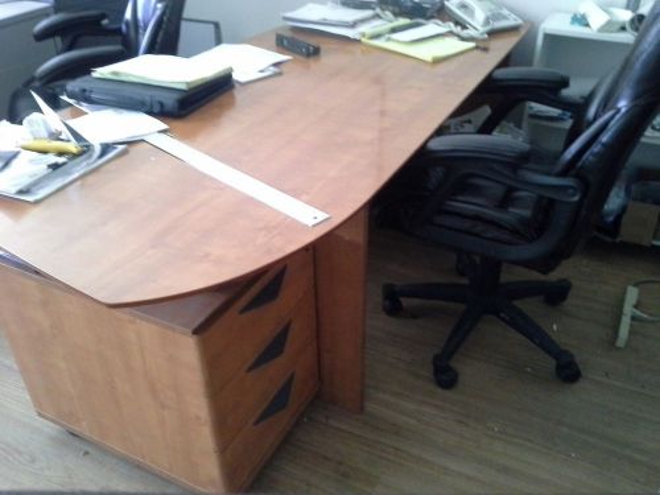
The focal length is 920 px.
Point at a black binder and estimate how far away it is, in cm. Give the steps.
Pixel: (147, 95)
Endpoints: (66, 93), (230, 89)
Size in the image = sqrt((230 - 66)^2 + (93 - 89)^2) = 164 px
Physical size: about 40.1 cm
Depth = focal length * physical size / size in the image = 920 * 40.1 / 164 = 225.0 cm
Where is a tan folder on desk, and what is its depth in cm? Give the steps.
Pixel: (424, 48)
Endpoints: (362, 41), (474, 46)
Size in the image = sqrt((474 - 362)^2 + (46 - 41)^2) = 112 px
Physical size: about 32.9 cm
Depth = focal length * physical size / size in the image = 920 * 32.9 / 112 = 270.2 cm
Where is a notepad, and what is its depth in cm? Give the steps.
Pixel: (163, 71)
Endpoints: (93, 70), (230, 71)
Size in the image = sqrt((230 - 93)^2 + (71 - 70)^2) = 137 px
Physical size: about 34.5 cm
Depth = focal length * physical size / size in the image = 920 * 34.5 / 137 = 231.7 cm
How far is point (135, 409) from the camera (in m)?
2.058
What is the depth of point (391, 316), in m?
2.699
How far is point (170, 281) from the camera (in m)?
1.707
